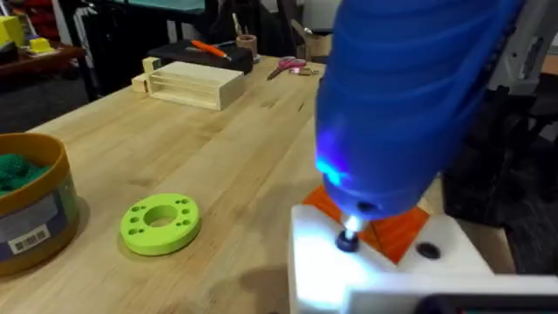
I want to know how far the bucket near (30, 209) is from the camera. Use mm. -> 297 mm
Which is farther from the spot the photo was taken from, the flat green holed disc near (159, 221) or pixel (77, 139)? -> Pixel (77, 139)
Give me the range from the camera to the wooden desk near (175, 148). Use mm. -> 534 mm
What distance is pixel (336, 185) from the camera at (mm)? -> 99 mm
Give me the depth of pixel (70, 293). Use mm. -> 307 mm
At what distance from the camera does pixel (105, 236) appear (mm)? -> 369 mm
